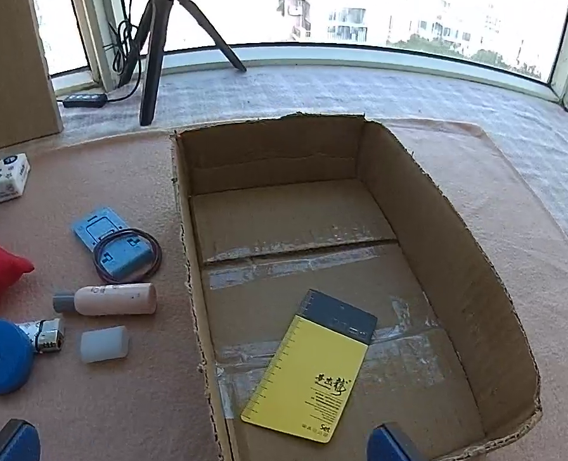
> For this image, is the cardboard box at (472, 252) less than 55 cm away from the camera?
A: No B: Yes
B
> Please report the distance between the lens and the spot at pixel (372, 103).
A: 49 cm B: 8 cm C: 26 cm D: 14 cm
A
> How much more depth does the spot at pixel (345, 136) have than the yellow packet at (312, 372)?
A: 23 cm B: 11 cm C: 105 cm D: 50 cm
B
> Please give distance of the yellow packet at (312, 372) from the spot at pixel (422, 308).
A: 10 cm B: 26 cm C: 43 cm D: 16 cm
A
> Estimate the distance from the camera to the spot at pixel (19, 226).
A: 64 cm B: 14 cm C: 6 cm D: 29 cm
D
> Determine whether the spot at pixel (379, 184) is positioned farther from the camera than the spot at pixel (365, 393).
A: Yes B: No
A
